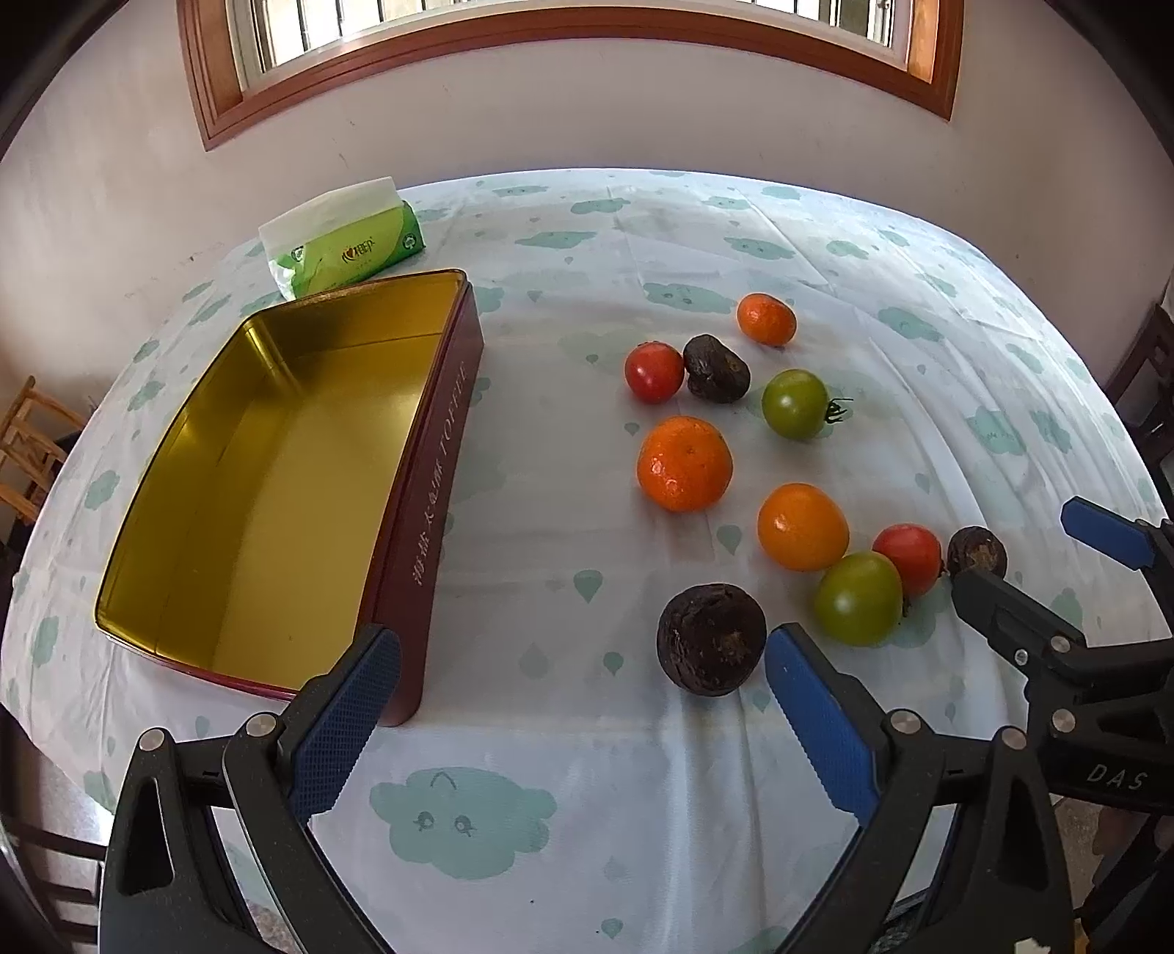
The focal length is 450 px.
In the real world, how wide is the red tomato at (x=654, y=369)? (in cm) 3.0
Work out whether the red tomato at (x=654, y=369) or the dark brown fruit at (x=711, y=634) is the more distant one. red tomato
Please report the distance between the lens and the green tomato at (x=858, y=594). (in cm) 13.9
